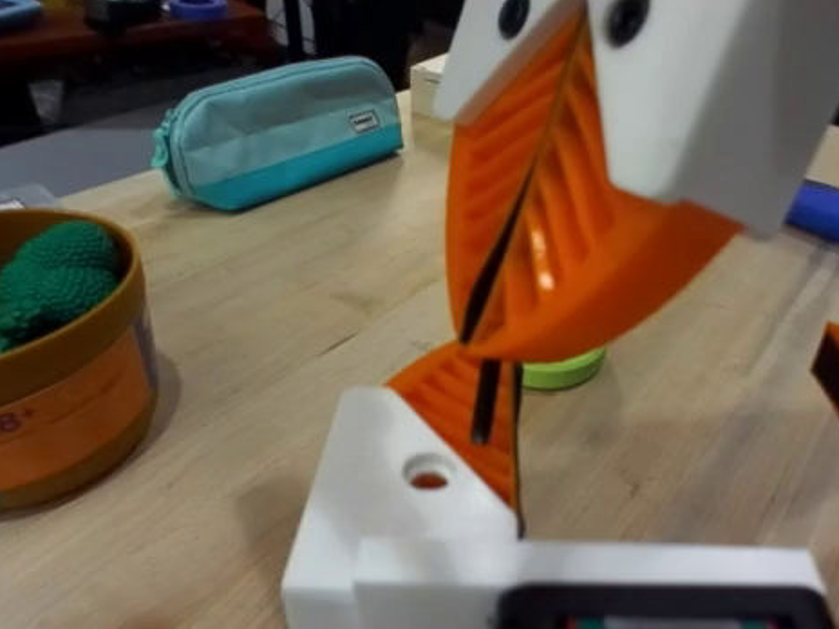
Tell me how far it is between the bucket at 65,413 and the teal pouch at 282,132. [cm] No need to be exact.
34 centimeters
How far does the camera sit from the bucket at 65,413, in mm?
295 millimeters
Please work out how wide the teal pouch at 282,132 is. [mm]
102 millimeters
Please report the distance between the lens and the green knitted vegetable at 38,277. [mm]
312 millimeters
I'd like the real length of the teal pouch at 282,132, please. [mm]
228 millimeters
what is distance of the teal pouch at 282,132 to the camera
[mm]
571 millimeters
